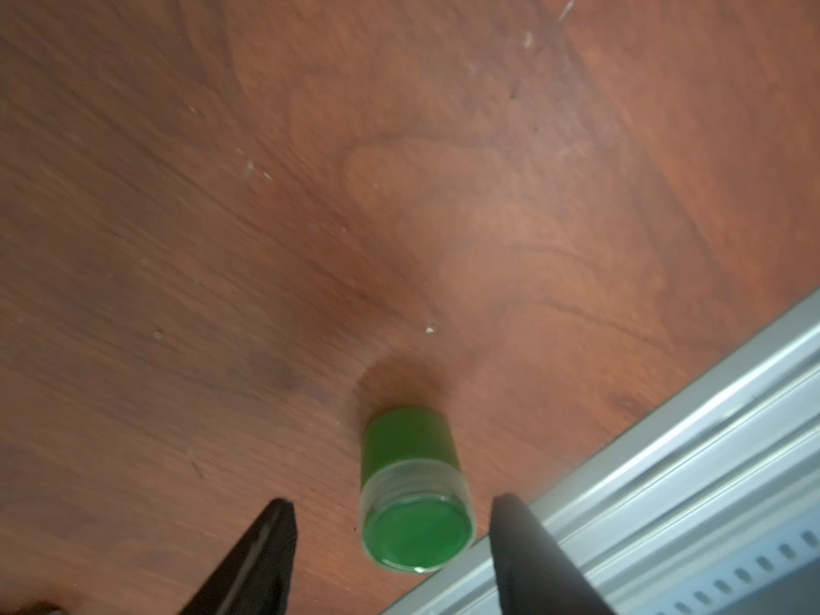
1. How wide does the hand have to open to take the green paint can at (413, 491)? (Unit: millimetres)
Approximately 32 millimetres.
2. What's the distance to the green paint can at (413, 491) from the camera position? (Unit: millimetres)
Depth: 100 millimetres.
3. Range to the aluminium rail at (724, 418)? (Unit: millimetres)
139 millimetres, roughly.
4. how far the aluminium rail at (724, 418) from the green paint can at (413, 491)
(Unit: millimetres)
It comes to 129 millimetres.
